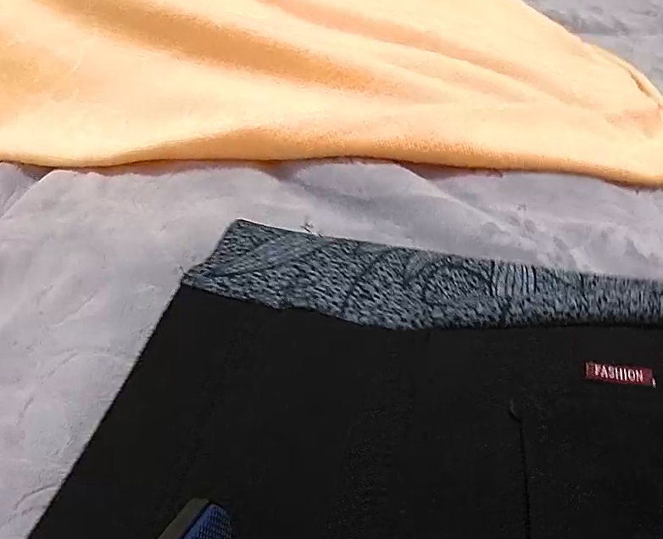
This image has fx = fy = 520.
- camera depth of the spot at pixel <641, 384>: 12.8 centimetres
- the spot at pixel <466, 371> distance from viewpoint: 14.0 centimetres
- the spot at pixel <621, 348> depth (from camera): 14.0 centimetres
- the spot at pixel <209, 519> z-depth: 10.1 centimetres
